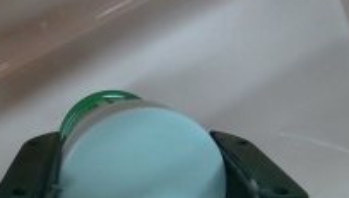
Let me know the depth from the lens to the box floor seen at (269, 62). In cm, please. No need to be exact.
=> approximately 20 centimetres
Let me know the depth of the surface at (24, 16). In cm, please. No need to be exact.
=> approximately 16 centimetres
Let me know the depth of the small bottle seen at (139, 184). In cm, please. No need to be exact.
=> approximately 9 centimetres
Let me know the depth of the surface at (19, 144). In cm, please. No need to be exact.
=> approximately 17 centimetres
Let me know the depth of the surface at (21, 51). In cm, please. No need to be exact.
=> approximately 16 centimetres
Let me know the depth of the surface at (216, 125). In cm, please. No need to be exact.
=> approximately 19 centimetres
